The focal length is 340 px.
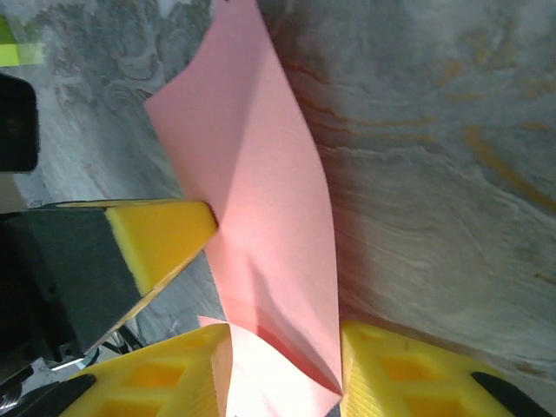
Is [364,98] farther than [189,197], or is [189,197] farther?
[189,197]

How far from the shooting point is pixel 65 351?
0.445 ft

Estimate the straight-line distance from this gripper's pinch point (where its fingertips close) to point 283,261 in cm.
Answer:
2.9

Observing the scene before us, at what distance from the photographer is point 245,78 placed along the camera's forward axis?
9.9cm

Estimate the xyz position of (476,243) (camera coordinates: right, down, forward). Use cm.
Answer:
(4.0, 0.7, 6.8)

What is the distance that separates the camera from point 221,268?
0.155 m

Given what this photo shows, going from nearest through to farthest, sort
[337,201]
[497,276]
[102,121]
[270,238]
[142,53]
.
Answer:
[497,276] → [337,201] → [270,238] → [142,53] → [102,121]

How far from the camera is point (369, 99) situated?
73 millimetres

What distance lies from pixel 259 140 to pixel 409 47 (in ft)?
0.169

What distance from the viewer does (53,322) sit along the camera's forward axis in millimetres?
136

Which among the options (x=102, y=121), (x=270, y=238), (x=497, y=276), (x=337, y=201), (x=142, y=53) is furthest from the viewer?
(x=102, y=121)

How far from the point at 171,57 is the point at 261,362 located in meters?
0.135

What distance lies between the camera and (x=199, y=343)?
0.077 meters

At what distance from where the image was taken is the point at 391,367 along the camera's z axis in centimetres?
7.1

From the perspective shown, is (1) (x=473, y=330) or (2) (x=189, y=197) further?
(2) (x=189, y=197)

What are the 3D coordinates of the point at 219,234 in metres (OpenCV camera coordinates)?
(-0.026, 0.011, 0.145)

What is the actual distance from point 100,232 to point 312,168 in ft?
0.269

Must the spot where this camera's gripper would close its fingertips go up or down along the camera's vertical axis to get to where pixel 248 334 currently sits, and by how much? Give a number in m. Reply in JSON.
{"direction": "down", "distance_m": 0.023}

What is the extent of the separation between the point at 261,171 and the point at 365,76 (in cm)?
4.7

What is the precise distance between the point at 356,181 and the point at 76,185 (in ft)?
1.159

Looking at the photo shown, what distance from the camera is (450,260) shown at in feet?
0.240

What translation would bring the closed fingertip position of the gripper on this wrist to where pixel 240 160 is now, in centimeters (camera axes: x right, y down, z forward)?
(-1.4, -5.2, 2.1)

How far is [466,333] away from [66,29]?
0.251 m

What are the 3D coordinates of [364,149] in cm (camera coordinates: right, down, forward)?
(2.0, -1.4, 7.9)

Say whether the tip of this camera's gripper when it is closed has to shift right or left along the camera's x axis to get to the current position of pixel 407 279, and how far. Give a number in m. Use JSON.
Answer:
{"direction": "right", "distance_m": 0.031}

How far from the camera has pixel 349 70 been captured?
0.075 metres

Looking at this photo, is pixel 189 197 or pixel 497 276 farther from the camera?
pixel 189 197
